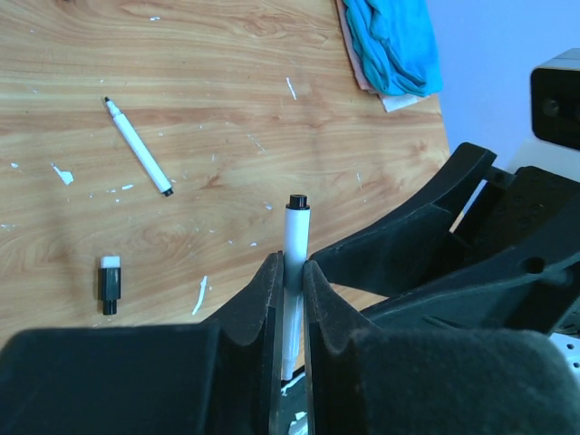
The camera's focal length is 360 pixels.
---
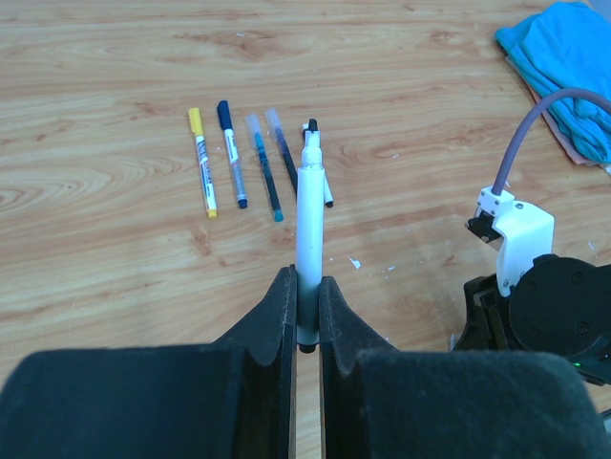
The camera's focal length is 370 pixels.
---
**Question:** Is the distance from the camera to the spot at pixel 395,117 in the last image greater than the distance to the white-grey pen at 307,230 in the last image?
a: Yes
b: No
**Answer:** a

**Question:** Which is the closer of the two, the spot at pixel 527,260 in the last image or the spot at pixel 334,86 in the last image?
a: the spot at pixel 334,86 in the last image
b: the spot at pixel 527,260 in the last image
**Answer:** b

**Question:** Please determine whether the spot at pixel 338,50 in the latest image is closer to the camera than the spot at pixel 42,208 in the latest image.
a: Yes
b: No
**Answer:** b

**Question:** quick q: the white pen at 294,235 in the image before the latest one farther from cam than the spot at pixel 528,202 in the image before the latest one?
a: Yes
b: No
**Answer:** b

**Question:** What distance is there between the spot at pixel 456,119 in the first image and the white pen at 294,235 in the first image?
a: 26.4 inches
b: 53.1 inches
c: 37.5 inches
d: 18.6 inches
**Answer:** a

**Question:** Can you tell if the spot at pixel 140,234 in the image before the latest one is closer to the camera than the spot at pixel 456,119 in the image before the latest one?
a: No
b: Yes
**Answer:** b

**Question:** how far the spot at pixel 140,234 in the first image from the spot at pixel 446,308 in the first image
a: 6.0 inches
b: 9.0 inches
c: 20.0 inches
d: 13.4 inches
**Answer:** b

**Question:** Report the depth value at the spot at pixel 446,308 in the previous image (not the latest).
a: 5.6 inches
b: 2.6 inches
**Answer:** a

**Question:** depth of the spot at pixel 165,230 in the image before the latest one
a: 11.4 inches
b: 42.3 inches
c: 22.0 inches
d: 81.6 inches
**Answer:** a

